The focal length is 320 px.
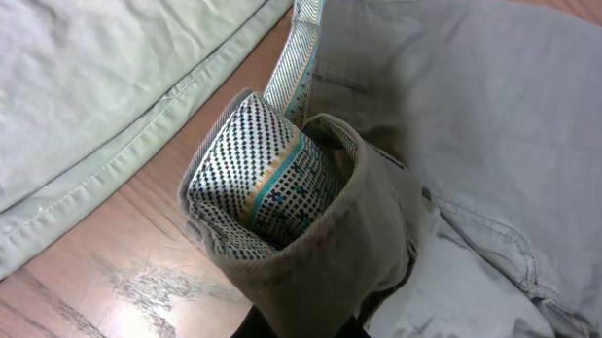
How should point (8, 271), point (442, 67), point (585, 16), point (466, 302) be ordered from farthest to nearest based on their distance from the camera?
point (585, 16), point (442, 67), point (466, 302), point (8, 271)

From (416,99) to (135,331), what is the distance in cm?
26.5

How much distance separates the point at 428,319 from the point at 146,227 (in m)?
0.212

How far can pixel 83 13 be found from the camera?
0.217m

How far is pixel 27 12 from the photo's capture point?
210 mm

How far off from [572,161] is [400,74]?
0.170m

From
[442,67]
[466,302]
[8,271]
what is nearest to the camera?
[8,271]

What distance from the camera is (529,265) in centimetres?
24.8

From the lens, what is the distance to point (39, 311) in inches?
7.76

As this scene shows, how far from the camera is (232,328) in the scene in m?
0.216

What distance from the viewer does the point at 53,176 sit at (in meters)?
0.201

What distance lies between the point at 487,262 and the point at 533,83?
0.165m

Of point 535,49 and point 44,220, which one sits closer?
point 44,220

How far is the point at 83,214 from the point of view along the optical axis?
0.674 feet

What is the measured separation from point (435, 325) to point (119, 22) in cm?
31.5

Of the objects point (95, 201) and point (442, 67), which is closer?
point (95, 201)

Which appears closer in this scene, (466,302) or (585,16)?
(466,302)

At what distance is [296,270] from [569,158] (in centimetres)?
30.4

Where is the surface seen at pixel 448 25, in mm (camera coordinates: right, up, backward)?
(128, 125, -273)

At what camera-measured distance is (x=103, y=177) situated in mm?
209

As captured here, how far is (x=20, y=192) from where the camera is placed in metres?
0.196

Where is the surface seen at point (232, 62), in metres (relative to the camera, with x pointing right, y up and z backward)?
(-0.051, 0.079, -0.235)

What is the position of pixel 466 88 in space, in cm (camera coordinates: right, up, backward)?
(14.0, 6.8, -26.7)
